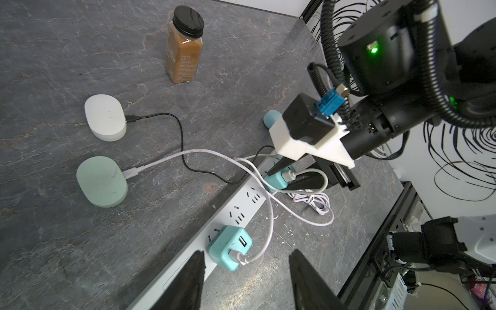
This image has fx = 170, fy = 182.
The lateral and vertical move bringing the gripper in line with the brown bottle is 9.1 cm left and 11.3 cm up.
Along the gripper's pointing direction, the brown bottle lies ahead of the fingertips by 24.0 cm.
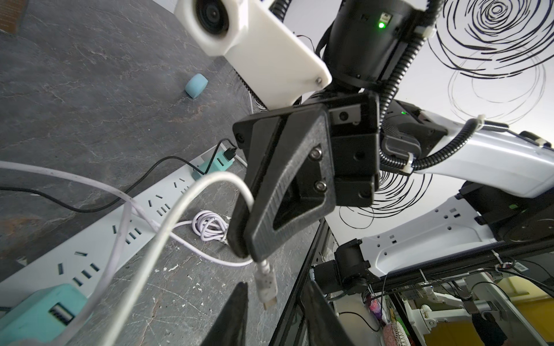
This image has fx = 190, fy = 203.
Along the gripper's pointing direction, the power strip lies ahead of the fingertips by 4.2 cm.
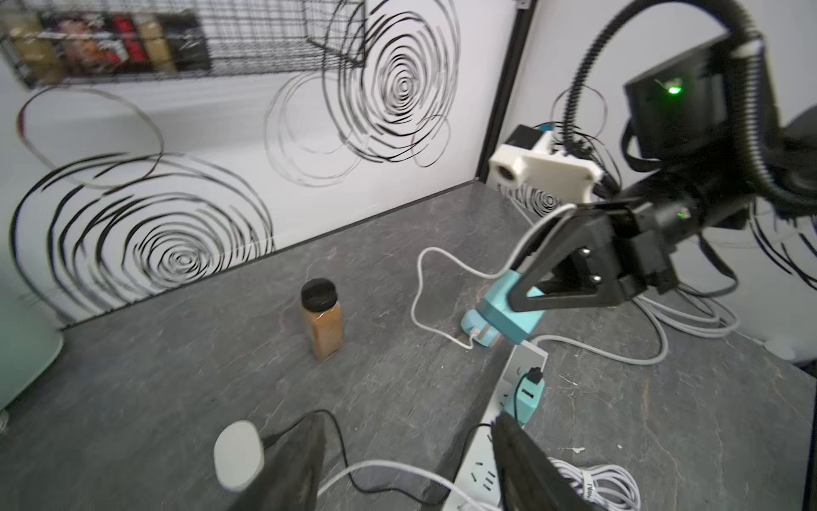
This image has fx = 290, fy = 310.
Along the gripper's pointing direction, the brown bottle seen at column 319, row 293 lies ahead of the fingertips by 22.8 cm.
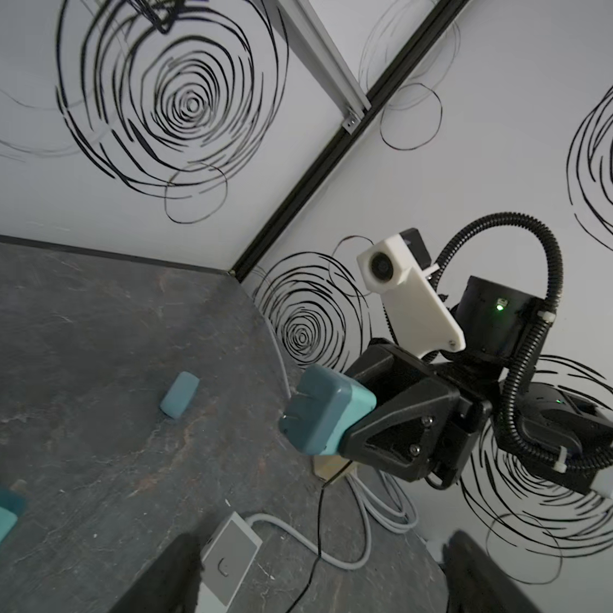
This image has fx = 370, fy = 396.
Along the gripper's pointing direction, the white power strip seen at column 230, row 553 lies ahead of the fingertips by 16.2 cm.
